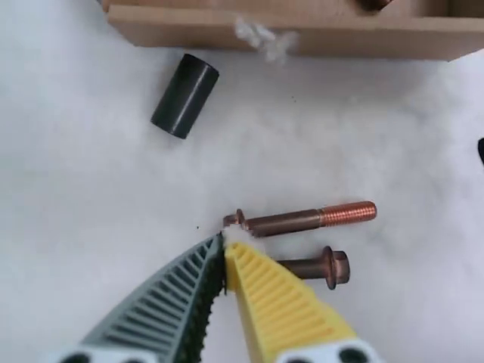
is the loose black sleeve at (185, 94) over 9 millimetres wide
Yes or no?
Yes.
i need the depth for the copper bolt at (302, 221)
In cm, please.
16.9 centimetres.
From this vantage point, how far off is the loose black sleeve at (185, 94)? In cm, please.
15.6 centimetres.
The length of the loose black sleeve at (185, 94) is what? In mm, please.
36 millimetres.
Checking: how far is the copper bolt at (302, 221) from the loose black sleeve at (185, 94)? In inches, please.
3.3 inches.
